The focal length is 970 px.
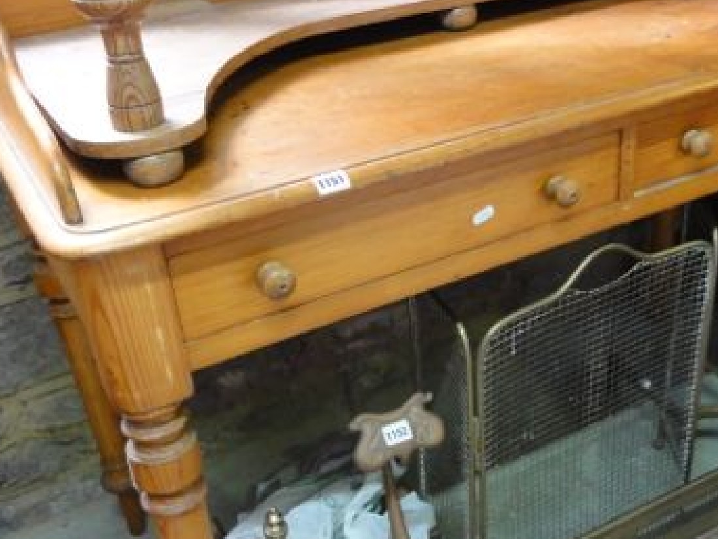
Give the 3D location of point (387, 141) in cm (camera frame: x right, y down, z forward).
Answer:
(3, -14, 107)

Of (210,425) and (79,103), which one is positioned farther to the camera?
(210,425)

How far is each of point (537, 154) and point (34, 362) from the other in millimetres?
978

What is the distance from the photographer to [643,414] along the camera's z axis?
1795 mm

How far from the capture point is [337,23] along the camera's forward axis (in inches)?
52.5

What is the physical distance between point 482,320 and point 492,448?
0.52 m

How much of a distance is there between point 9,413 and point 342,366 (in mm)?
627

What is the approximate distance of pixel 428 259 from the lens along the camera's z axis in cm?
114

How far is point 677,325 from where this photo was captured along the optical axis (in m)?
1.55

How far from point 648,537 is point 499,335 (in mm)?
480

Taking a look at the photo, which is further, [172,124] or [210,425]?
[210,425]

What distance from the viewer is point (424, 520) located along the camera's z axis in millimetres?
1613

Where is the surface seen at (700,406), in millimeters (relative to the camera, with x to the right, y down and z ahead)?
(636, 255, 1750)

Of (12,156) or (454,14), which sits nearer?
(12,156)

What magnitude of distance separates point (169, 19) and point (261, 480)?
2.81 feet

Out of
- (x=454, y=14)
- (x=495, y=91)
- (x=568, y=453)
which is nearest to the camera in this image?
(x=495, y=91)

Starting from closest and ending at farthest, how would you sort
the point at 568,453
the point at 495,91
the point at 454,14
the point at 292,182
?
the point at 292,182, the point at 495,91, the point at 454,14, the point at 568,453

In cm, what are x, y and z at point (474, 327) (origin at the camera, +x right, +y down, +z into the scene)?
(25, 13, 208)

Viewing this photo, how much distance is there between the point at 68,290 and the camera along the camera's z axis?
104 centimetres

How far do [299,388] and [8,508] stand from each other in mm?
567

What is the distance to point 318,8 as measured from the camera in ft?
4.62

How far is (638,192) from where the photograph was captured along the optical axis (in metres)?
1.26

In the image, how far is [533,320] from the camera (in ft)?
4.53
